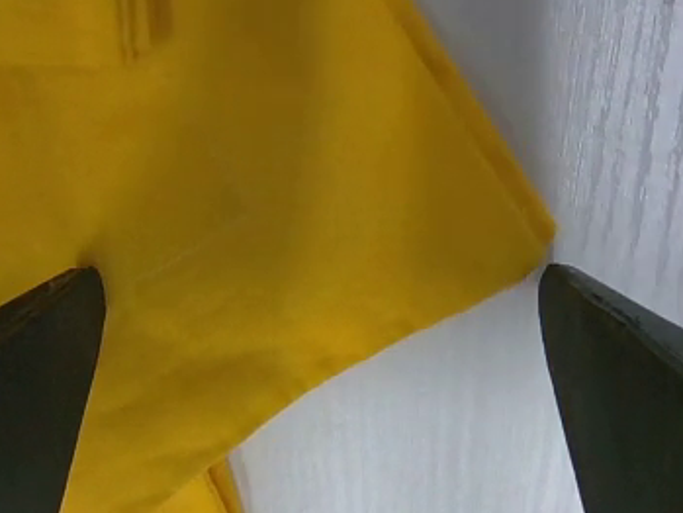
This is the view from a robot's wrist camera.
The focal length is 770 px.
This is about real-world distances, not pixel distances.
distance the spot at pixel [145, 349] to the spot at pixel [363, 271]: 5 centimeters
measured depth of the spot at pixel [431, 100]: 13 centimeters
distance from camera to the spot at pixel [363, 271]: 15 centimeters
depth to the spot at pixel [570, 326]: 13 centimeters
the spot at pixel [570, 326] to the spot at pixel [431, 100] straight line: 5 centimeters
